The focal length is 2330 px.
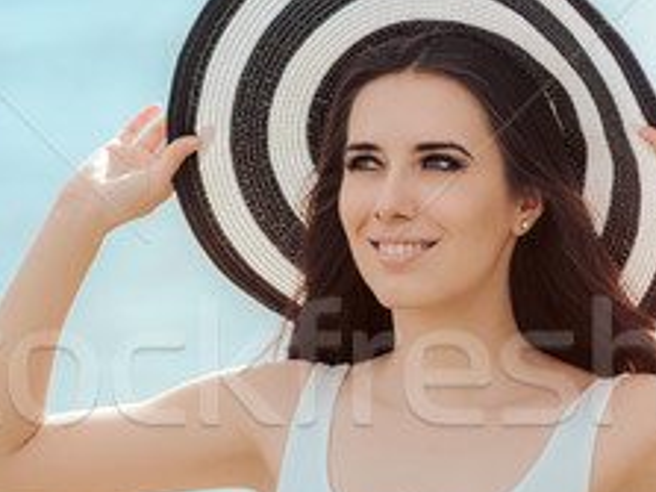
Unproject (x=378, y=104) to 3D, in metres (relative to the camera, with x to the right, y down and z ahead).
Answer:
(0.07, -0.20, 3.27)

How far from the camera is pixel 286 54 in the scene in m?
3.41

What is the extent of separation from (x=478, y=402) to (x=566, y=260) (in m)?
0.25

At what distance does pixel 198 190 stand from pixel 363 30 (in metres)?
0.34

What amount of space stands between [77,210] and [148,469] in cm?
38

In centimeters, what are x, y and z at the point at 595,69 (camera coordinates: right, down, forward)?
(37, -24, 323)

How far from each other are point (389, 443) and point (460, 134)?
0.44 meters

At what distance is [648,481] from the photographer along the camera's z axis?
3145 millimetres

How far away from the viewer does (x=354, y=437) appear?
3.30 m

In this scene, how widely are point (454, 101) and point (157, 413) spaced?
2.01 ft

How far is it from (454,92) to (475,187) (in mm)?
134

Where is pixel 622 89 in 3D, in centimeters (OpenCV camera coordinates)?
(41, -21, 325)

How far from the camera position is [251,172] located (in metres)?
3.47

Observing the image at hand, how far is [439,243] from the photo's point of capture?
3.23m

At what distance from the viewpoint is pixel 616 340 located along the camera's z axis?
3.33 meters

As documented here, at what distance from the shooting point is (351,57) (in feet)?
11.1

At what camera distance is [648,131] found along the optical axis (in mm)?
3226

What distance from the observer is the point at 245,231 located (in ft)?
11.5
